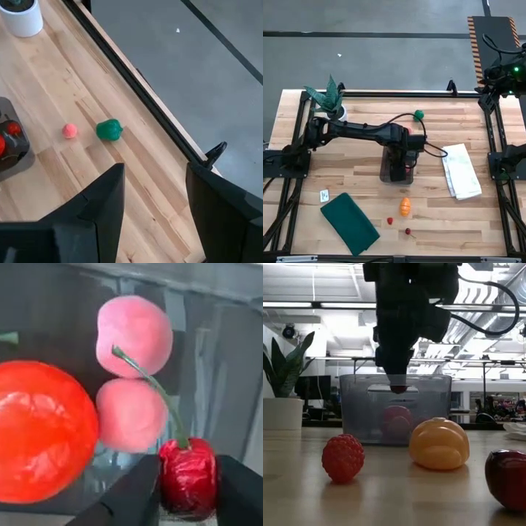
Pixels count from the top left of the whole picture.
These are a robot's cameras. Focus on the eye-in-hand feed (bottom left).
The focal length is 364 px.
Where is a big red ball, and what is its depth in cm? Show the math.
Position in the image: (22, 431)
Edge pixels: (22, 361), (22, 503)
Size in pixels = 503 - 361 = 142 px
Actual size ≈ 5.1 cm
Depth = focal length × actual size / size in pixels = 364 × 5.1 / 142 = 13.1 cm
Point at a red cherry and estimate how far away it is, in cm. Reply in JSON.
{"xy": [188, 478], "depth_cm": 9.4}
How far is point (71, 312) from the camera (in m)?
0.159
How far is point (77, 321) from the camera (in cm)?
16.1
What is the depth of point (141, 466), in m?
0.096
